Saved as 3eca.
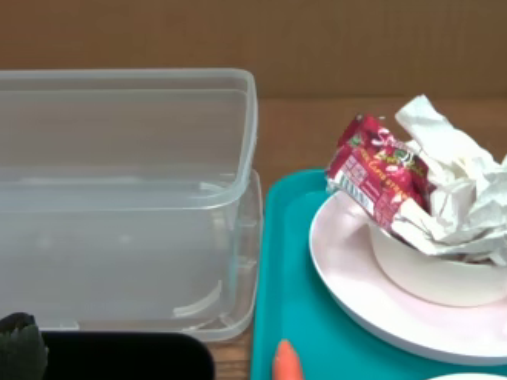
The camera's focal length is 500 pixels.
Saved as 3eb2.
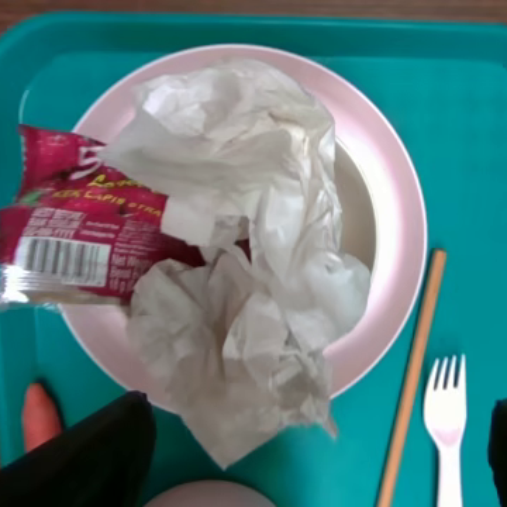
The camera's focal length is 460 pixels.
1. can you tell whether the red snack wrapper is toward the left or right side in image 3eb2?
Left.
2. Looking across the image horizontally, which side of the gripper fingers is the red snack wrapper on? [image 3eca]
Right.
